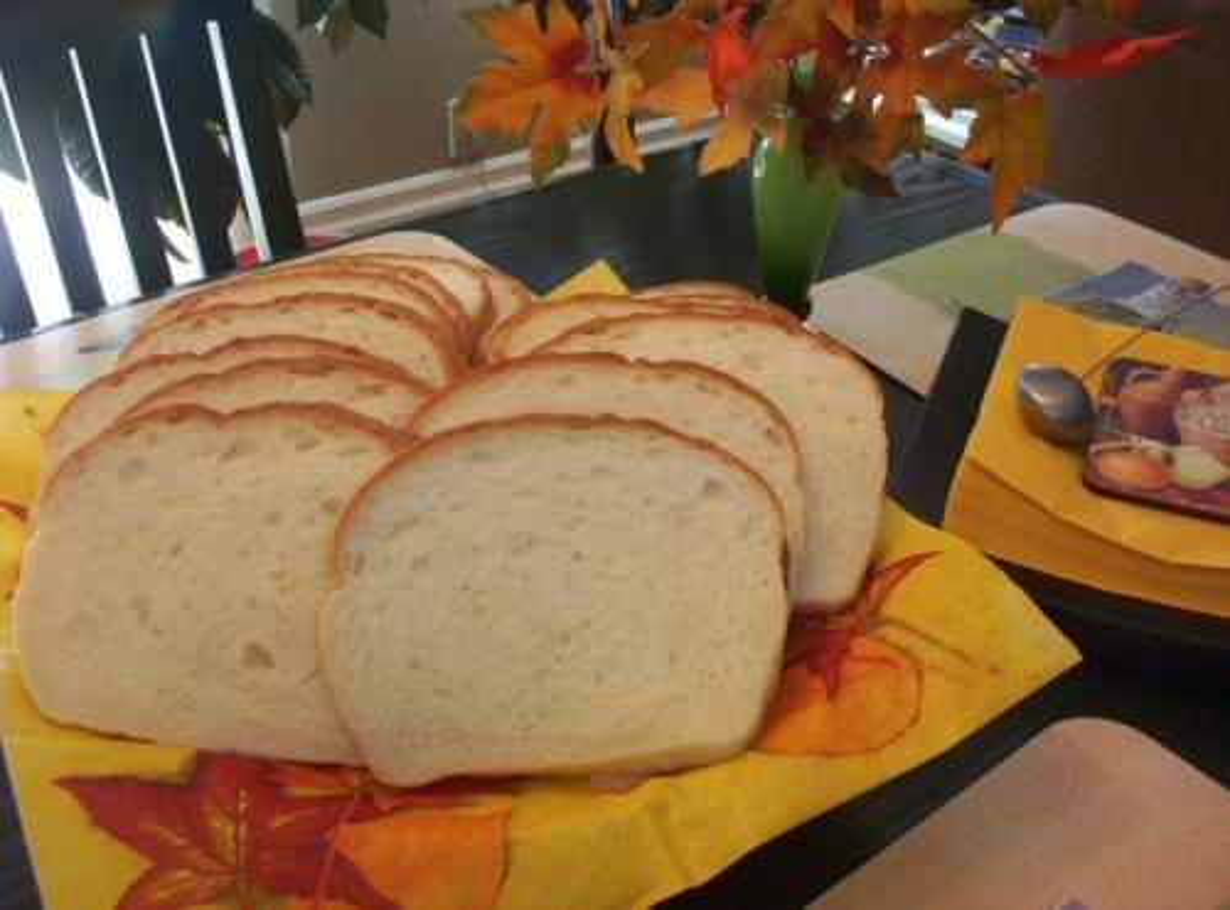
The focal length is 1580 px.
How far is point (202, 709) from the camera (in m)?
0.447
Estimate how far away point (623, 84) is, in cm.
47.8
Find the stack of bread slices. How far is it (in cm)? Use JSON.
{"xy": [444, 517], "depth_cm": 45.3}
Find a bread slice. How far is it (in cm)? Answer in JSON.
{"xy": [557, 603], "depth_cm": 45.1}
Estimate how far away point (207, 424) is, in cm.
46.5
